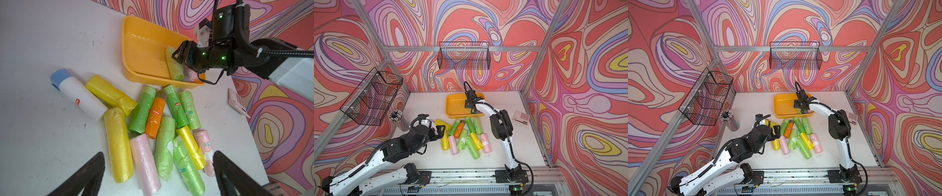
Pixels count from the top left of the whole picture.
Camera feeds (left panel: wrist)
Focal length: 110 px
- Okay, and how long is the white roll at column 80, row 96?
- About 14.8 centimeters
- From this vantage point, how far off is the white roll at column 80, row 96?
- About 26.4 centimeters
